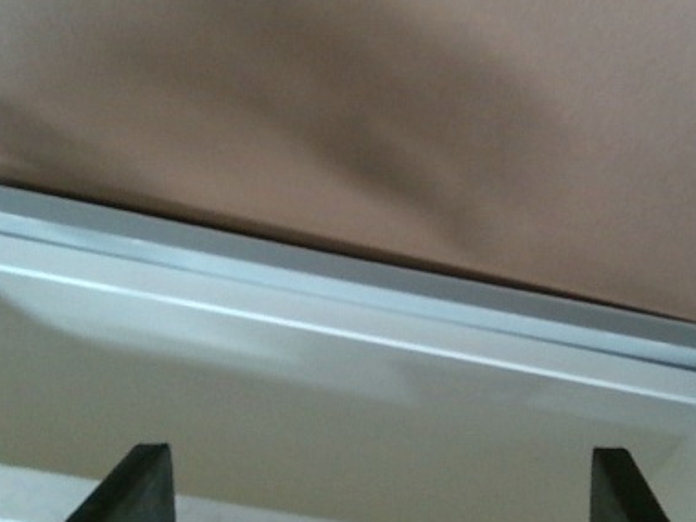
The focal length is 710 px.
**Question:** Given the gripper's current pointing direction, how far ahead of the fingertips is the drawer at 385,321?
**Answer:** ~4.5 centimetres

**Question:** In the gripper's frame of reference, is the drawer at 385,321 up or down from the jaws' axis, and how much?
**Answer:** Up: 2.8 centimetres

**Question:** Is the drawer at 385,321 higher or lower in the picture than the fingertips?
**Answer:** Higher

